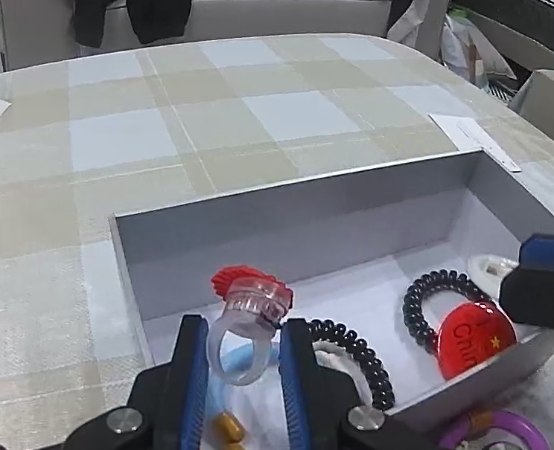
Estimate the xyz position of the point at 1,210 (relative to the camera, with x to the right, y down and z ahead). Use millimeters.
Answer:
(-165, -9, 240)

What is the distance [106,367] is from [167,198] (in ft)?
0.386

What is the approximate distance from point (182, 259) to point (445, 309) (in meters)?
0.130

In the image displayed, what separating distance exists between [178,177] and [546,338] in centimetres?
22.5

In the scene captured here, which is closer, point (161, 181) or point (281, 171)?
point (161, 181)

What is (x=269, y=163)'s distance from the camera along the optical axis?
1.000 feet

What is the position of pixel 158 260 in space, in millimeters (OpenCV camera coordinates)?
(-46, 14, 173)

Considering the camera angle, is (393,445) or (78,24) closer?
(393,445)

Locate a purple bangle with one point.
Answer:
(500,434)

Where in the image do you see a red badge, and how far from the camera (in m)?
[474,337], 0.178 m

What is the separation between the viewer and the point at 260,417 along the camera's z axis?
0.165m

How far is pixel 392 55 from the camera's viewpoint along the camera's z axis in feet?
1.691

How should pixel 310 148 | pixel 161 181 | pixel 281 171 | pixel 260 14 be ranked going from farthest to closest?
1. pixel 260 14
2. pixel 310 148
3. pixel 281 171
4. pixel 161 181

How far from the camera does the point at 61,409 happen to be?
15.6 centimetres

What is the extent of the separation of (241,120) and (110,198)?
0.130m

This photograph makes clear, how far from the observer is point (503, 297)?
13.2 cm

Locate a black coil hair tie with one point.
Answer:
[426,303]

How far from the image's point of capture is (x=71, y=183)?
26.7 centimetres

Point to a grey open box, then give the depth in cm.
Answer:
[314,199], 18.7 cm

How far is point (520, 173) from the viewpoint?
1.101 ft

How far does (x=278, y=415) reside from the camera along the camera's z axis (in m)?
0.167
